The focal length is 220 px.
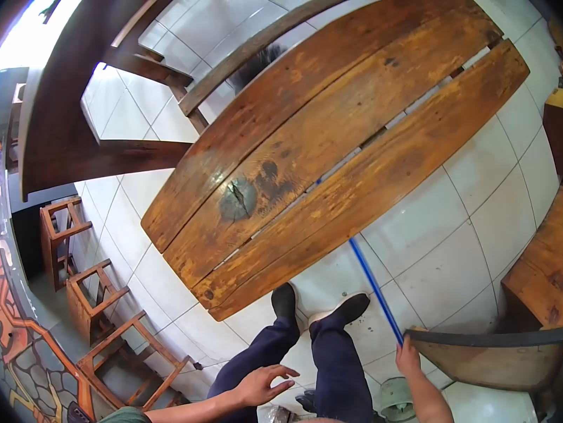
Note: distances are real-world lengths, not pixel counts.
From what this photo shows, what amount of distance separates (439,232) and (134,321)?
1.839m

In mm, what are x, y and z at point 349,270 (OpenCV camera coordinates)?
(263, 229, 793)

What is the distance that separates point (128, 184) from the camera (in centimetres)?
211.4

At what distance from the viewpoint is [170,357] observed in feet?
3.630

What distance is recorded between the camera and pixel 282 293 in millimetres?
818

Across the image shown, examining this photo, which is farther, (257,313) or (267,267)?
(257,313)

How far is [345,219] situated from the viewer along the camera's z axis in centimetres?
33.3

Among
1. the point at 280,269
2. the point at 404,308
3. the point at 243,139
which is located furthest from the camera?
the point at 404,308

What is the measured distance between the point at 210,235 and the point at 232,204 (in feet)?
0.265

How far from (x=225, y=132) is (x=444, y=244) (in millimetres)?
852

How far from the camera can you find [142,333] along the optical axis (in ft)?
3.586

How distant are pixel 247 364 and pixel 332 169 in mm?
593

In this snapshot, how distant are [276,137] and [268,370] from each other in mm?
459

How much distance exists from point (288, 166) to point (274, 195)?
5.4 cm

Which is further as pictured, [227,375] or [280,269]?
[227,375]

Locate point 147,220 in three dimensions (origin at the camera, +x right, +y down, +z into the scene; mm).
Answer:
(-317, 18, 440)

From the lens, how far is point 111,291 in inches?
41.63

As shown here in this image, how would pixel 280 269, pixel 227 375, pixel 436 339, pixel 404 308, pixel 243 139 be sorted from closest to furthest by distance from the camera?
1. pixel 243 139
2. pixel 280 269
3. pixel 227 375
4. pixel 436 339
5. pixel 404 308

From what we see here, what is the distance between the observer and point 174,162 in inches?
15.73

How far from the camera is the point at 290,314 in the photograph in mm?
814

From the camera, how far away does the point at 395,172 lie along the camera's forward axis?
298mm

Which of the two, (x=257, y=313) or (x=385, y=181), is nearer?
(x=385, y=181)

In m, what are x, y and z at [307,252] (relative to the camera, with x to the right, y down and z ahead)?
(0.044, 0.068, 0.360)
